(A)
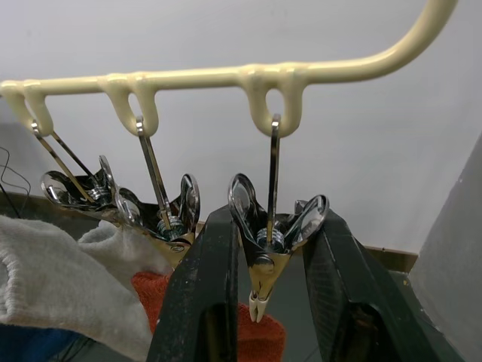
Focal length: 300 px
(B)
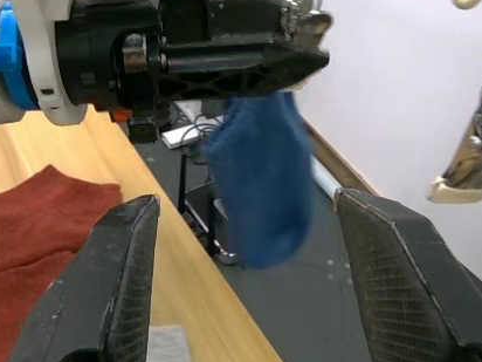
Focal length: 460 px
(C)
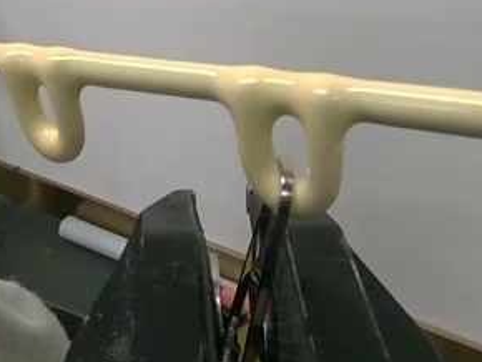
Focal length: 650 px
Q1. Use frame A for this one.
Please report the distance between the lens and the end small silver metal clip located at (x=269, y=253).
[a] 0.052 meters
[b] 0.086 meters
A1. [b] 0.086 meters

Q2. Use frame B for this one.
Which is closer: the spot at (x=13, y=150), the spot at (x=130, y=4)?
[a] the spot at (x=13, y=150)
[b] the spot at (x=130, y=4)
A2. [b] the spot at (x=130, y=4)

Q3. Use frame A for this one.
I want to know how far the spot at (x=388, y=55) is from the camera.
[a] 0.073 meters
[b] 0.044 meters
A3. [a] 0.073 meters

